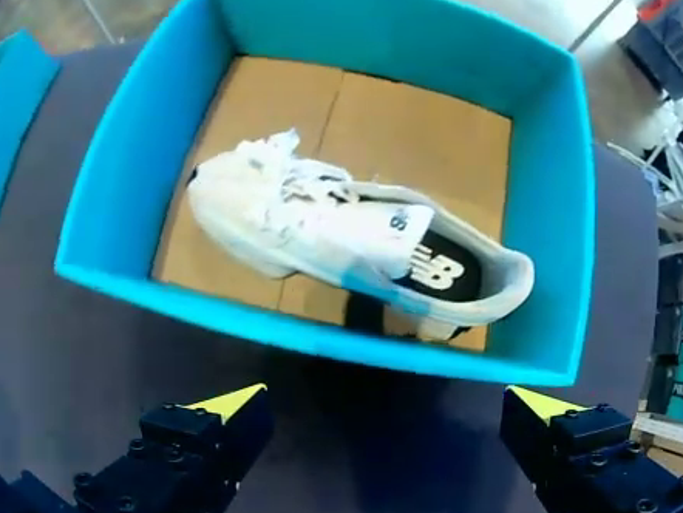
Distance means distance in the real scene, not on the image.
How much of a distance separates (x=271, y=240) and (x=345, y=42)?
0.749ft

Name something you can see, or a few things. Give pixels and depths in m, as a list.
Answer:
- white shoe [353,241]: 0.199 m

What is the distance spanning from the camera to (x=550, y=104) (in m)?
0.248

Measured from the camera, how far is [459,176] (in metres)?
0.327

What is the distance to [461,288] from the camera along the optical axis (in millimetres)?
264

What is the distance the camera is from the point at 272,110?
12.97 inches

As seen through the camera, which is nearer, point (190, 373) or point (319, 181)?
point (319, 181)

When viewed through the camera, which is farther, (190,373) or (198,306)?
(190,373)

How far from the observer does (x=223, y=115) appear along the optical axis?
32.7 centimetres

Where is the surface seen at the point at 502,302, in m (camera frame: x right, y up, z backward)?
(0.107, -0.030, -0.197)

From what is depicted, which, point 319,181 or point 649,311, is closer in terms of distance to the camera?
point 319,181

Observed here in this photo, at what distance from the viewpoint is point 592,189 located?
0.187 metres

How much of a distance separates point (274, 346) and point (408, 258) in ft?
0.575

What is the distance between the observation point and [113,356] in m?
0.290

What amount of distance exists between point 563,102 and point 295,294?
31.4 cm

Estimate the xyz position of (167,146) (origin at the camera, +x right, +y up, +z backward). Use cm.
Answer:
(-17.5, 10.9, -27.8)

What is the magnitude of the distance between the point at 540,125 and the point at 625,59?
2663mm

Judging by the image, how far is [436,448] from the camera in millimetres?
286
